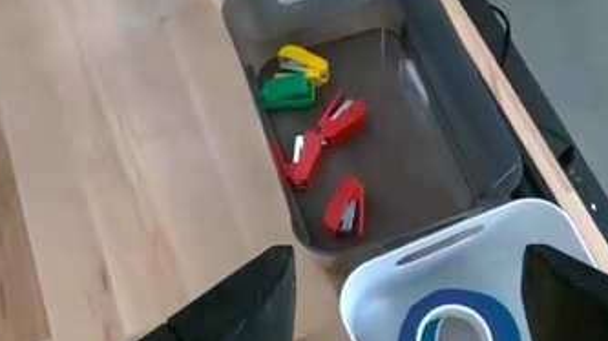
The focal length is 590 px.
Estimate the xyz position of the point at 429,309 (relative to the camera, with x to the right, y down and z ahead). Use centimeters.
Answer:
(7.6, 8.3, 34.7)

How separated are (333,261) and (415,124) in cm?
11.8

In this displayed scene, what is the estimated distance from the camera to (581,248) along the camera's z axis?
0.31 meters

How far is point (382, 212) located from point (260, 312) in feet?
1.08

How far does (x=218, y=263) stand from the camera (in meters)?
0.40

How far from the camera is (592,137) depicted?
53.73 inches

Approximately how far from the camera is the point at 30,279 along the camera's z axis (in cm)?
40.7

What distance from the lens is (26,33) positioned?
48.5 cm

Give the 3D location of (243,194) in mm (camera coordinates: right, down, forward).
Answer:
(-41, 17, 420)

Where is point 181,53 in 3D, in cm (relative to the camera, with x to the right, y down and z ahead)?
(-9.4, -9.1, 46.9)

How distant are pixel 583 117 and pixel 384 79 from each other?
1133mm

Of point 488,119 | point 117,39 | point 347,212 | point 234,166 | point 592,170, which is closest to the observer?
point 488,119

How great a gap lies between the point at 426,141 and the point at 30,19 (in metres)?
0.33

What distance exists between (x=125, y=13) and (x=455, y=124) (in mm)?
278

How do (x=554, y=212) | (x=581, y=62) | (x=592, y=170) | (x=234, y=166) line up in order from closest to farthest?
(x=554, y=212) → (x=234, y=166) → (x=592, y=170) → (x=581, y=62)

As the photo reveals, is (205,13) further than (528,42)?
No

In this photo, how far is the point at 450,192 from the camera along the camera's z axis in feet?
1.33

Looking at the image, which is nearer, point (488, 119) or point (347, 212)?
point (488, 119)

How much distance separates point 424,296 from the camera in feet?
1.16

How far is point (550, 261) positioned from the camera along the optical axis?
3.61 inches

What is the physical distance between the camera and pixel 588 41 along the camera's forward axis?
147.2 cm

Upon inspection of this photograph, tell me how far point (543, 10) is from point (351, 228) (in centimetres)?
136.2

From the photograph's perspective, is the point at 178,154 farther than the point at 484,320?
Yes
